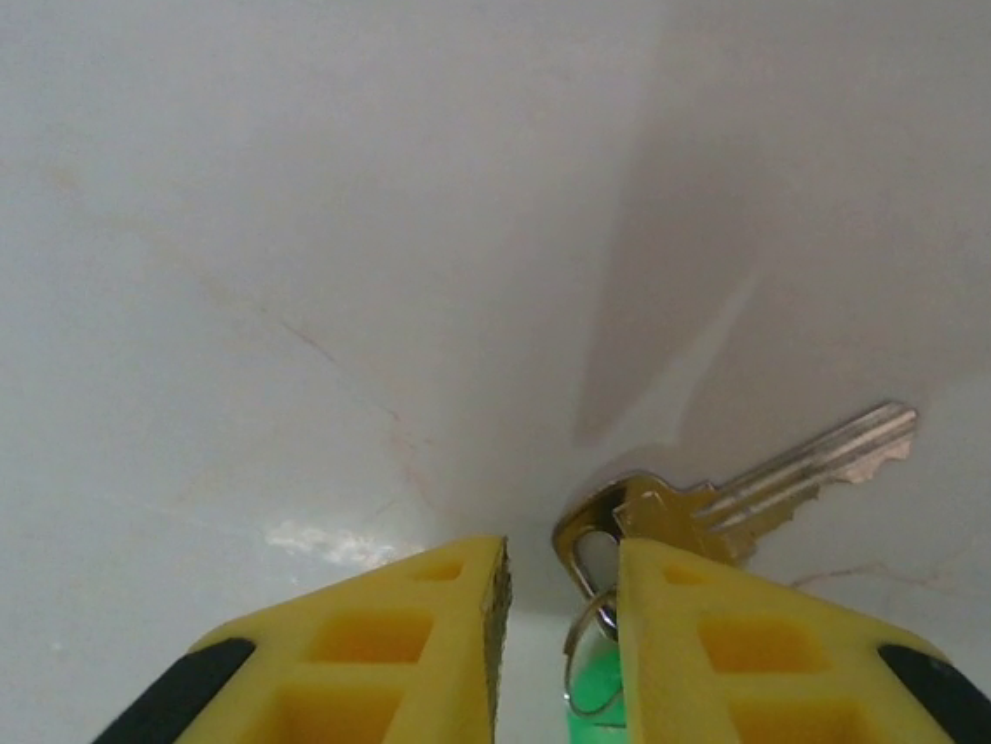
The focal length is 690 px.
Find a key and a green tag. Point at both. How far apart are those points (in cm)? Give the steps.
Key: pixel (714, 521), depth: about 9.7 cm
Green tag: pixel (601, 678), depth: about 10.1 cm
Difference across the image: about 2.9 cm
Depth difference = 10.1 - 9.7 = 0.4 cm
Total distance = sqrt(difference across the image^2 + depth difference^2) = sqrt(2.9^2 + 0.4^2) = 2.9 cm
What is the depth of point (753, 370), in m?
0.094
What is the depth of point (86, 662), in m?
0.116
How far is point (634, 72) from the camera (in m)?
0.090
